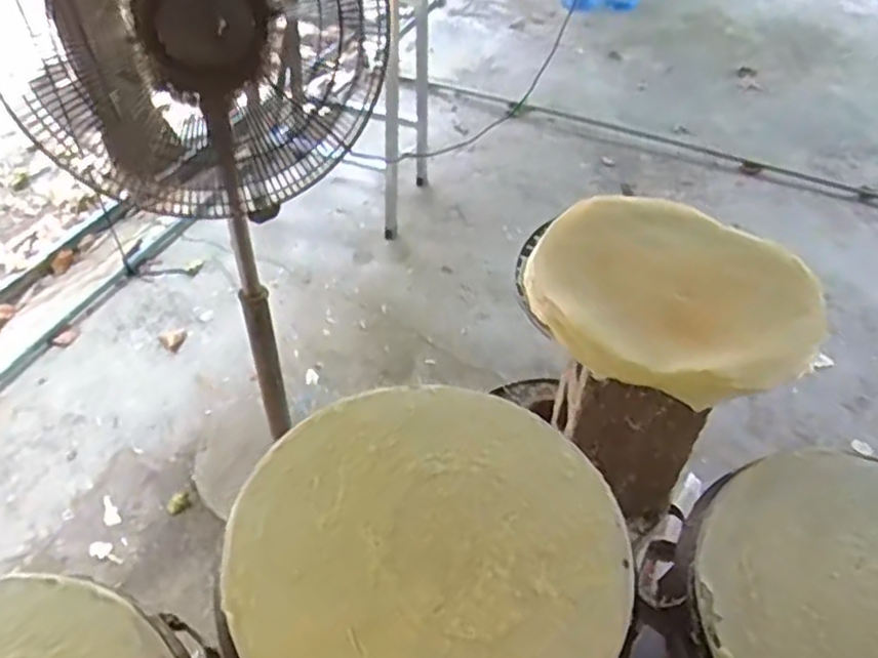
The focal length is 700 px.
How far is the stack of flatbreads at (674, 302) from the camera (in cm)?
91.9
